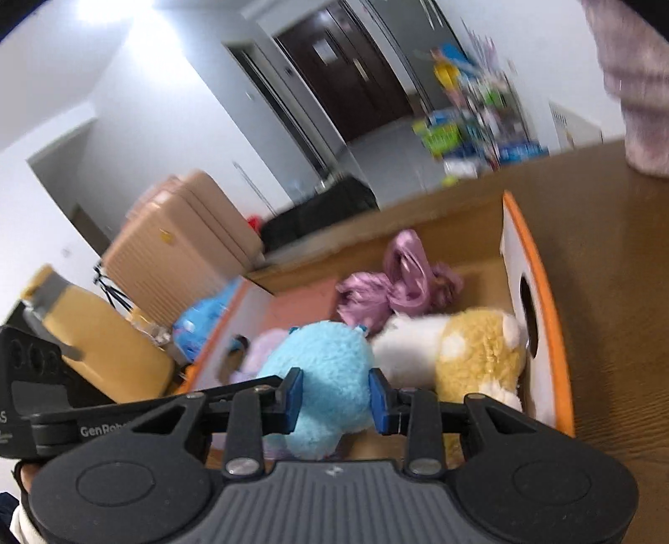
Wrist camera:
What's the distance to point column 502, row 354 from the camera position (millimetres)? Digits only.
161
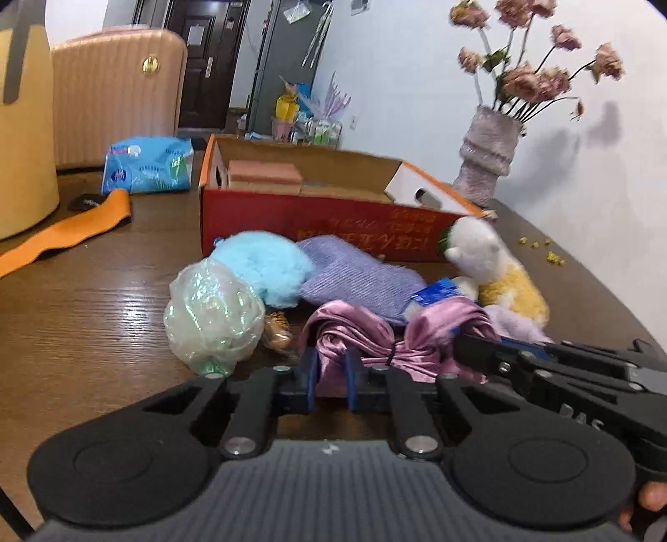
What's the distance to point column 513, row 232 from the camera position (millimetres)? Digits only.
585
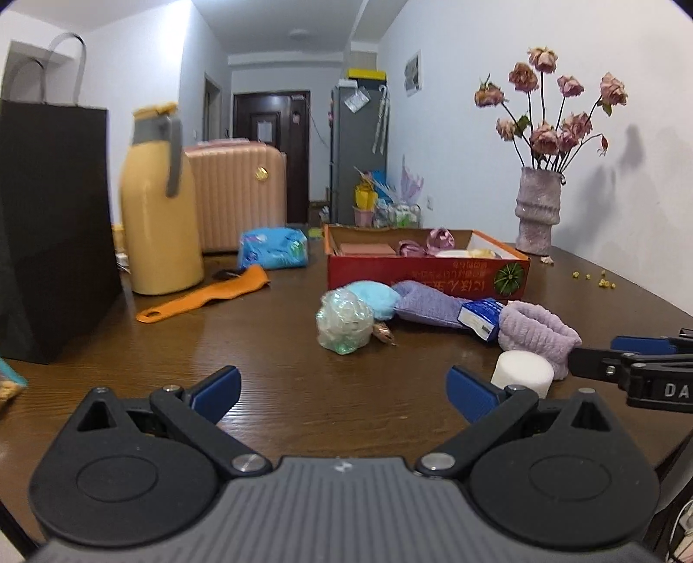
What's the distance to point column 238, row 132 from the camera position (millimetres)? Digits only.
4230
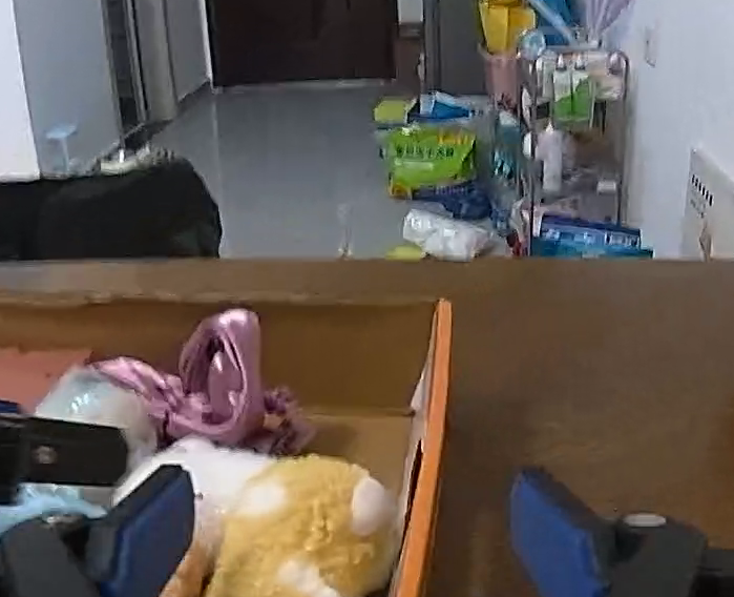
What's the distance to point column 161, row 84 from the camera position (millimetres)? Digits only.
3878
